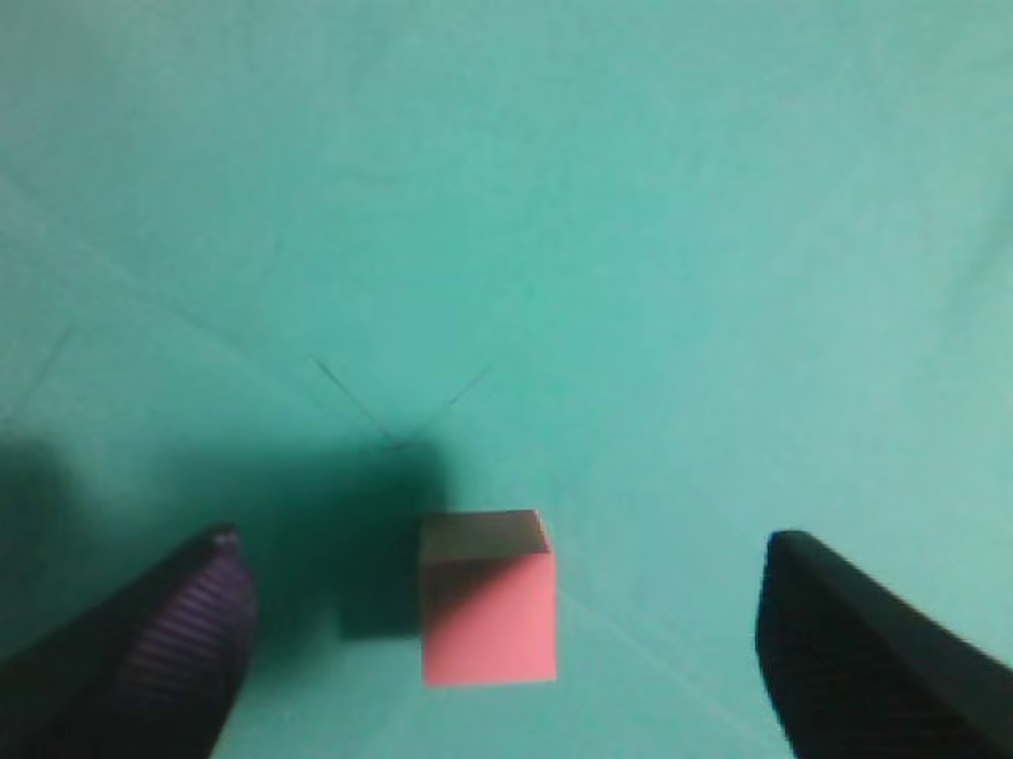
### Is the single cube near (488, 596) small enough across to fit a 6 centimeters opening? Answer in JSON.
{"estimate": true}

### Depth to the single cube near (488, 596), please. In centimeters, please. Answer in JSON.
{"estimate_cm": 17.4}

